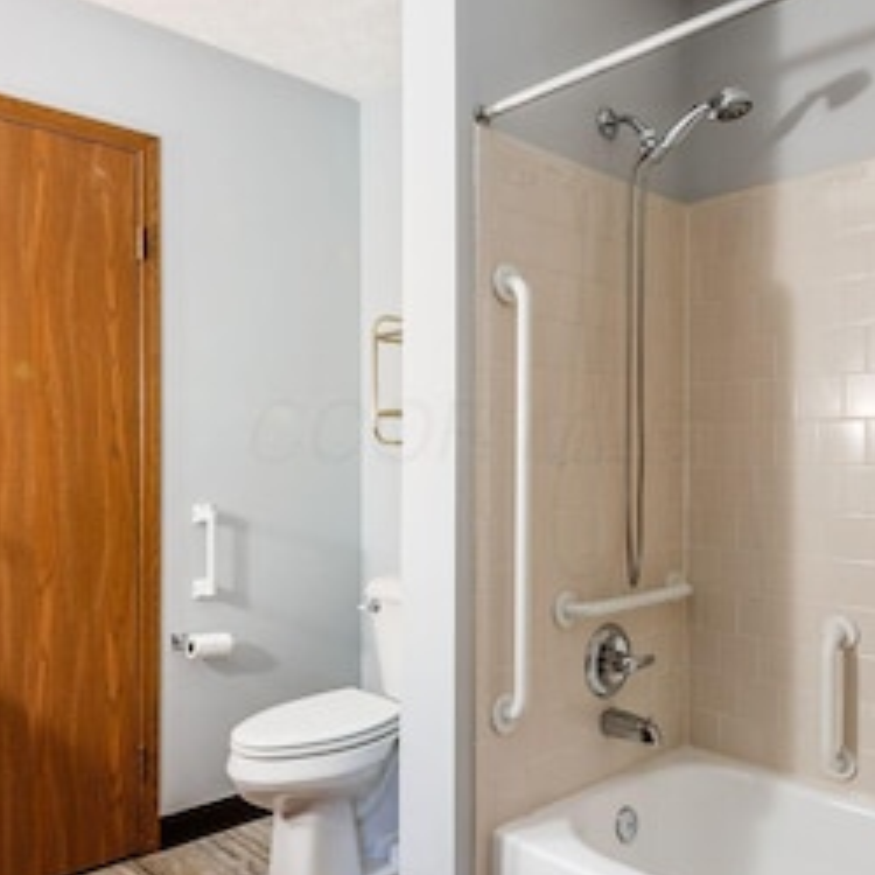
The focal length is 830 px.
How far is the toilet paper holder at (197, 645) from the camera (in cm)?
239.9
